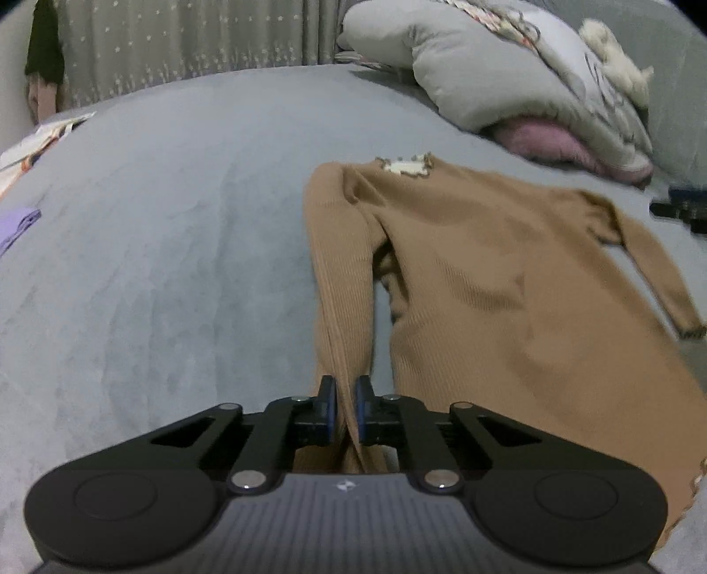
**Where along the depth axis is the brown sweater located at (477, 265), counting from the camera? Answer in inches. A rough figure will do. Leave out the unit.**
9

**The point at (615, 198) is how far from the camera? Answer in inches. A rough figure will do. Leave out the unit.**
18

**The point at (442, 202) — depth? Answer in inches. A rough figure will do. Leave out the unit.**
11

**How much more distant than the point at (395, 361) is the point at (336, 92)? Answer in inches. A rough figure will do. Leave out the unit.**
20

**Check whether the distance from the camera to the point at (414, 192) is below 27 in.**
Yes

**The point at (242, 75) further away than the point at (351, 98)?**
Yes

